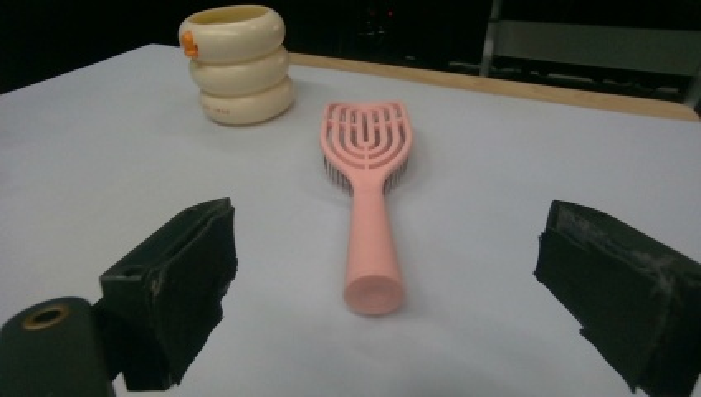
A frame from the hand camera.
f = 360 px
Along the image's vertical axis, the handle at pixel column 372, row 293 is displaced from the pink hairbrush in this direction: down.
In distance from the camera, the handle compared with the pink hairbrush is closer.
